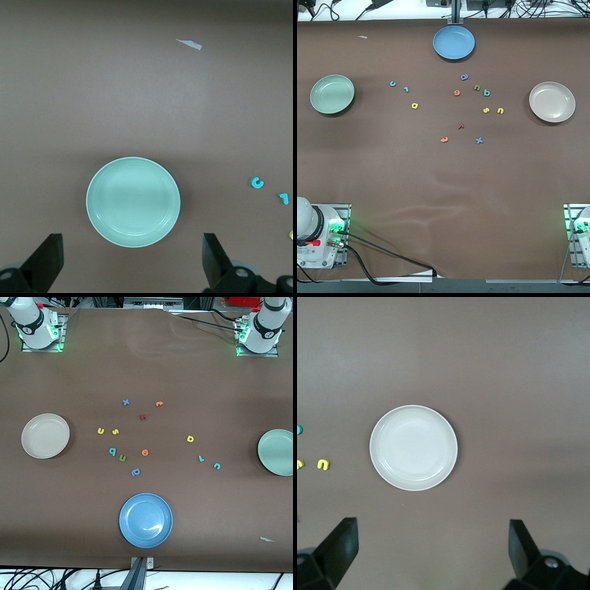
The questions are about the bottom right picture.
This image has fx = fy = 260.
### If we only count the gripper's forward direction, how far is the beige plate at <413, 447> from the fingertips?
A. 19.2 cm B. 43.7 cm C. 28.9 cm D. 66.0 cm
B

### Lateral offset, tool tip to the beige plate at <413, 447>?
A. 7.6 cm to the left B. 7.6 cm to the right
A

